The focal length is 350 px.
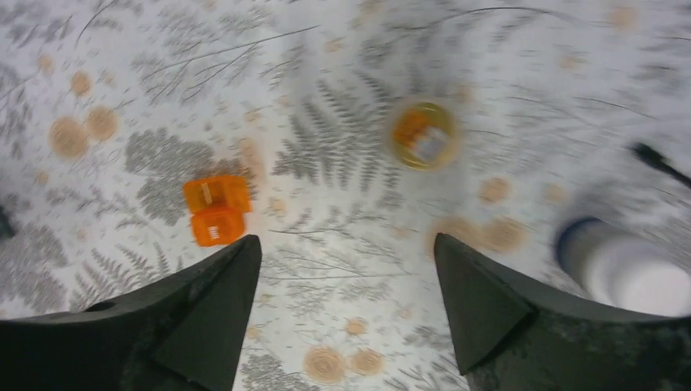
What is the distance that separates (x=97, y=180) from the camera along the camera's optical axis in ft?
1.105

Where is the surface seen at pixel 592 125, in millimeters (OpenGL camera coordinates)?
(185, 56, -264)

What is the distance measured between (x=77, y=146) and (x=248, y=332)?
0.797 ft

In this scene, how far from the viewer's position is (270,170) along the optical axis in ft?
1.014

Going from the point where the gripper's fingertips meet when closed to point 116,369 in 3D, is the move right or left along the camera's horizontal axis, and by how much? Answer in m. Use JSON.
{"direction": "left", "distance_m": 0.038}

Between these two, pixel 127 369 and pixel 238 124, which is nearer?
pixel 127 369

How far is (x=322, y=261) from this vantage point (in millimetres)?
320

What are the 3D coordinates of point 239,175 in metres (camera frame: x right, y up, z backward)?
(-0.097, 0.021, -0.314)

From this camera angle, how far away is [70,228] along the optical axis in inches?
13.90

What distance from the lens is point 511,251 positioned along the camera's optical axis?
293 mm

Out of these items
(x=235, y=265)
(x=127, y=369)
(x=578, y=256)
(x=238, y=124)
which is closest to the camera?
(x=127, y=369)

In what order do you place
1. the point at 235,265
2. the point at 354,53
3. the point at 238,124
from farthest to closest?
1. the point at 238,124
2. the point at 354,53
3. the point at 235,265

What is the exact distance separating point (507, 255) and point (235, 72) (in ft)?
0.901

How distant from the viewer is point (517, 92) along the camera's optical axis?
0.267 m

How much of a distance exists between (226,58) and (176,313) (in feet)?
0.879

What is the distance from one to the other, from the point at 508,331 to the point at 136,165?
34.7 cm

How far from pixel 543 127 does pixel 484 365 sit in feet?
0.759

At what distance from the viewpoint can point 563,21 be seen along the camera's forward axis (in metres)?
0.253

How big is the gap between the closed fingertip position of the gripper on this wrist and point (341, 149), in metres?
0.159

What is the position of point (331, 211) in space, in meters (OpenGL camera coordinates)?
(-0.015, -0.010, -0.309)

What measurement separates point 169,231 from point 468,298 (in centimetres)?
31.1

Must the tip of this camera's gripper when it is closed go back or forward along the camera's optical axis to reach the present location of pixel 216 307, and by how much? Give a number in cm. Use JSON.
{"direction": "back", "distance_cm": 4.9}

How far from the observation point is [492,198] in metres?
0.286

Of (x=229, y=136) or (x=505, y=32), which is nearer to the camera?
(x=505, y=32)

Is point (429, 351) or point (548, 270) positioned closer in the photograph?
point (548, 270)

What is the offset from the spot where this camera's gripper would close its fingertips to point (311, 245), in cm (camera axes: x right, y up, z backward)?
(-3.3, -2.3, -16.9)

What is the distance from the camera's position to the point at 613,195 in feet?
0.892
